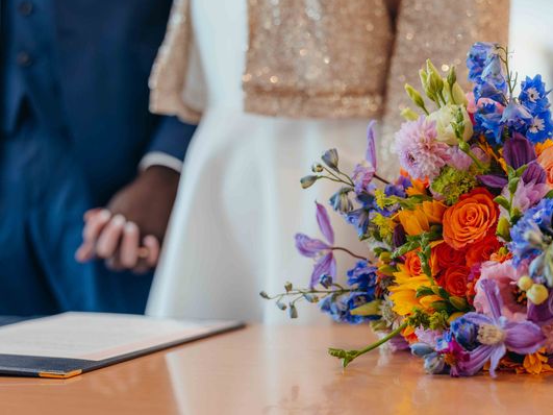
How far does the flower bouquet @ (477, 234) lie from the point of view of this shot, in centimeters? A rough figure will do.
Somewhere near 115cm.

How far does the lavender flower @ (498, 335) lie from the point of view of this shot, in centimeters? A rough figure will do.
Somewhere near 111cm.

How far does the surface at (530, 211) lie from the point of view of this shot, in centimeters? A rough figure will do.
Somewhere near 111cm.

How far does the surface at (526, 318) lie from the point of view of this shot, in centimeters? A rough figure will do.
Somewhere near 111cm.

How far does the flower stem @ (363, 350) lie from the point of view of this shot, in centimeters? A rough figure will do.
Somewhere near 114cm.

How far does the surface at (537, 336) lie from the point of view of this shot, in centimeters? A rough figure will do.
Somewhere near 110cm.

